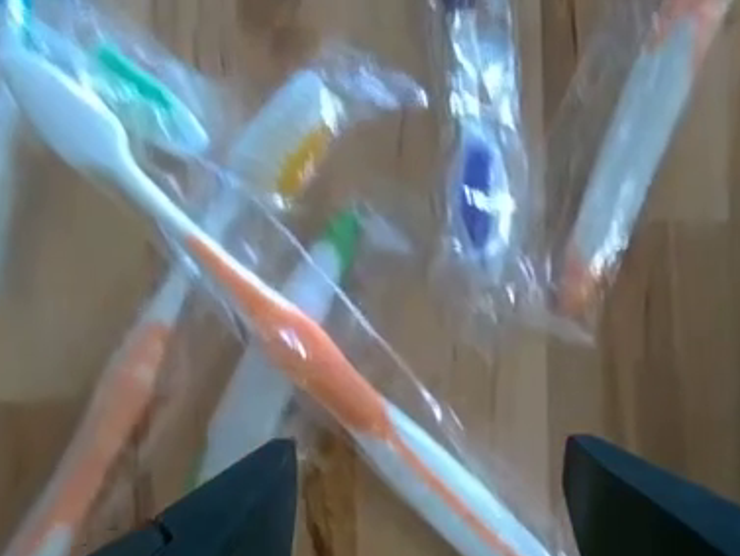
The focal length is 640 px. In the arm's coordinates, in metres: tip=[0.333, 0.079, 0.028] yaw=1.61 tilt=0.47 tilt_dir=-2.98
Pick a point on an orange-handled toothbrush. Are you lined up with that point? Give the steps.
Orange-handled toothbrush: pixel (330, 380)
Spot straight below the gripper: (439, 449)
Gap right in the image ≈ -0.022 m
Gap up in the image ≈ 0.015 m
Image right, in the arm's axes = (cos(yaw), sin(yaw)) = (cos(1.61), sin(1.61)) = (-0.039, 0.999)
Image up, in the arm's axes = (-sin(yaw), cos(yaw)) = (-0.999, -0.039)
Move = gap right · image right + gap up · image up = -0.022 · (-0.039, 0.999) + 0.015 · (-0.999, -0.039) = (-0.014, -0.023) m
New position = tip + move = (0.333, 0.079) + (-0.014, -0.023) = (0.319, 0.056) m
Distance to move = √((-0.014)² + (-0.023)²) = 0.027 m
Lined up (within 0.02 m)? 0.027 ≥ 0.02, so no
